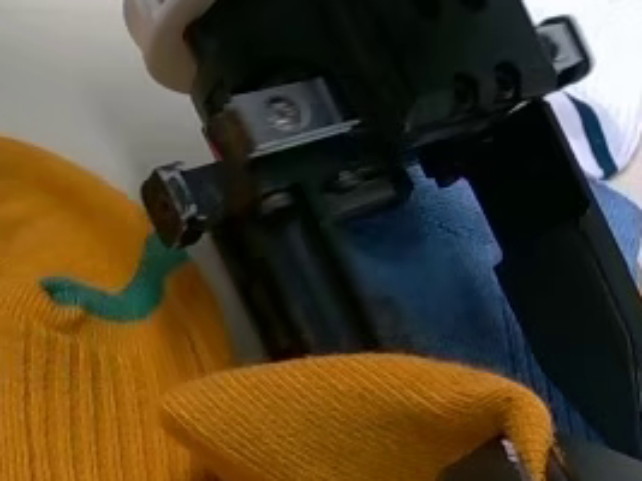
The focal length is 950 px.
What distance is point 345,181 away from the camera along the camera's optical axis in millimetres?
157

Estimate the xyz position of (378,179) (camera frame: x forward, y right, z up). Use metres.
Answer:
(0.159, 0.010, 0.010)

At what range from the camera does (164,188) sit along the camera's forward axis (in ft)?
0.518

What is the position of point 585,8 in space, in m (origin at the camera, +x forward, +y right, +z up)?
(0.403, 0.112, 0.098)

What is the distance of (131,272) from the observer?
0.189 meters

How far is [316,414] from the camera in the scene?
111 mm

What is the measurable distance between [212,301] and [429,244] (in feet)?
0.178

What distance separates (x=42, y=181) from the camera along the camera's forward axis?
197 millimetres

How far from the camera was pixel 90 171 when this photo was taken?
0.202 m

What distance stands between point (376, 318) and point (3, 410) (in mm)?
61

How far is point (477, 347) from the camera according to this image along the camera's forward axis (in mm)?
201

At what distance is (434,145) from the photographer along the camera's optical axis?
0.600 feet

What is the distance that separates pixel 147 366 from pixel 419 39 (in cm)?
7.4

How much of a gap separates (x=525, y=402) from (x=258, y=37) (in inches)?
3.27

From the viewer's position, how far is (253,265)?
0.157 meters

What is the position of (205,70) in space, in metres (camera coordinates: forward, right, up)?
(0.162, -0.018, 0.027)
